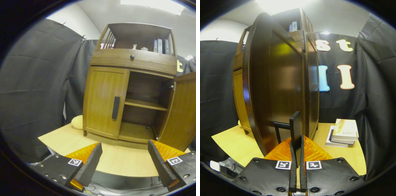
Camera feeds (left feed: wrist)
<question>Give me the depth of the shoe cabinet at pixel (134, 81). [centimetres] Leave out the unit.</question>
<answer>82.0</answer>
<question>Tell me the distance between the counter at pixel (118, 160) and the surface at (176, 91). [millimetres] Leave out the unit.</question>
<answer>601</answer>
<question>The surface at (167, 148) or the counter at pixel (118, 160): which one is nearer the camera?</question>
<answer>surface at (167, 148)</answer>
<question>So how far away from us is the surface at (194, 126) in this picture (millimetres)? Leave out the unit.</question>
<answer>146</answer>
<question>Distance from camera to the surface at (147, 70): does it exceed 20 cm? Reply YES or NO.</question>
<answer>YES</answer>
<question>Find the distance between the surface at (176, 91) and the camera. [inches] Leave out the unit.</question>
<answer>13.1</answer>
